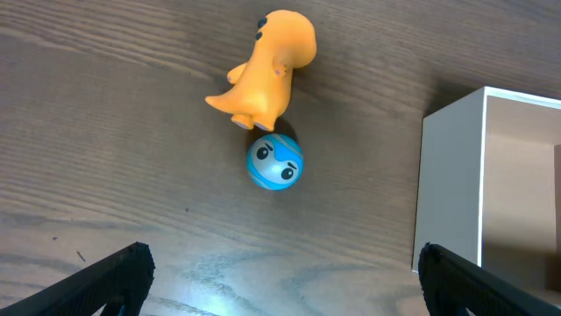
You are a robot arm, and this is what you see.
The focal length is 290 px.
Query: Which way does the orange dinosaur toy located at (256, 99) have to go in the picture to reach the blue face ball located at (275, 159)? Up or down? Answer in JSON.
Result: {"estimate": "down"}
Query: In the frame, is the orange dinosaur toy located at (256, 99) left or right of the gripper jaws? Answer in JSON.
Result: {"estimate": "left"}
